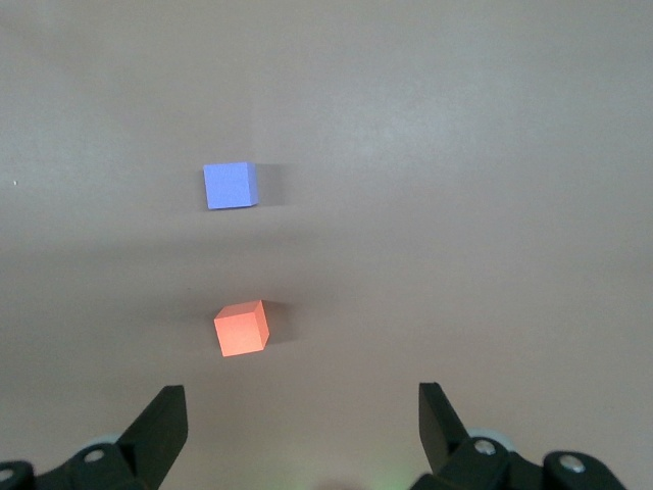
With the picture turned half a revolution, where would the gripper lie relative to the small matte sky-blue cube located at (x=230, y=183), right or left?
left
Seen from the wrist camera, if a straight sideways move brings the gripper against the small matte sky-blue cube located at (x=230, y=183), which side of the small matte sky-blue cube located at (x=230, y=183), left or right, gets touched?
right
